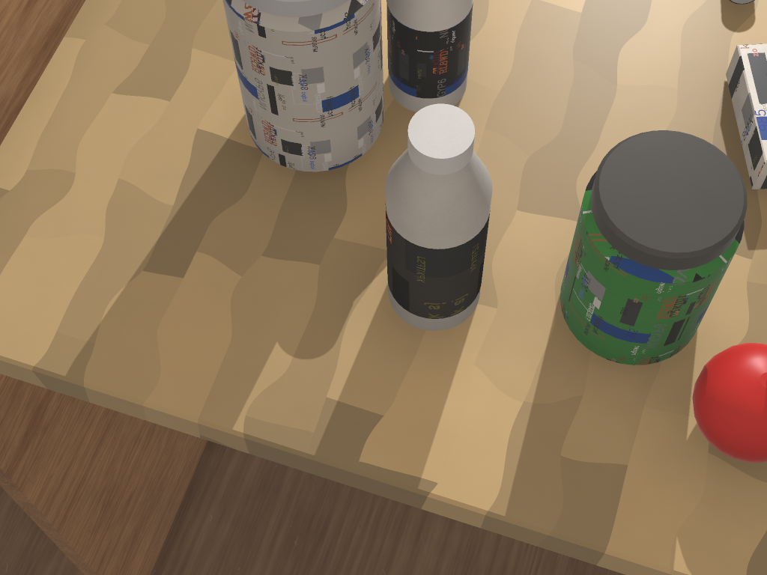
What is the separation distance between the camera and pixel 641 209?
21.57 inches

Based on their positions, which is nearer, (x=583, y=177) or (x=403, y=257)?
(x=403, y=257)

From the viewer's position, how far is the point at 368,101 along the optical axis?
0.664m

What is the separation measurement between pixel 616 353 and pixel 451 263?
108mm

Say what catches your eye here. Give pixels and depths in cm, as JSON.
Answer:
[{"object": "bottle", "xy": [437, 221], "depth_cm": 55.4}]

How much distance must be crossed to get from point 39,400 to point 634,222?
50.6 cm

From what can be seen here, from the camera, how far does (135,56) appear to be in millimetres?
745

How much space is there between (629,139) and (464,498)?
0.651 ft

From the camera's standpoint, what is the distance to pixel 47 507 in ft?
3.099

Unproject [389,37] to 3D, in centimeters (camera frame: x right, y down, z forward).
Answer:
(0.4, -14.4, 68.3)

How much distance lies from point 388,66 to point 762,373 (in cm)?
28.7

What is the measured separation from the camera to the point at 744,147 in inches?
27.55

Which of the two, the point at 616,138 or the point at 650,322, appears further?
the point at 616,138

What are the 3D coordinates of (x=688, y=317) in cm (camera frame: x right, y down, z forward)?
(15.2, 1.5, 59.2)

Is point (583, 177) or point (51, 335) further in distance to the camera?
point (583, 177)

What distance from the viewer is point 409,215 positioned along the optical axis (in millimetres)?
558

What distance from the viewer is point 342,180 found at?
2.294 feet

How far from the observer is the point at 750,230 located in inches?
26.73
